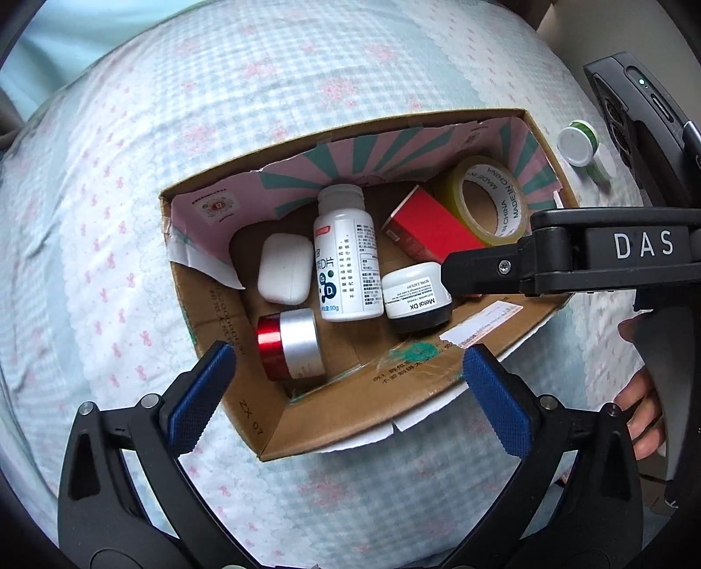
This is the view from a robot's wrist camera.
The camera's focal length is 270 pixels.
Ranking the tape roll and the red-lidded silver jar by depth, the farther comes out as the tape roll.
The tape roll at pixel x=486, y=199 and the white pill bottle at pixel x=346, y=258 are 7.1 inches apart.
In this photo, of the open cardboard box and the red carton, the more distant one is the red carton.
The physical width of the white earbud case comes out to 1.7 inches.
The actual length of the white pill bottle is close to 4.0 inches.
The white pill bottle is roughly 1.8 inches across.
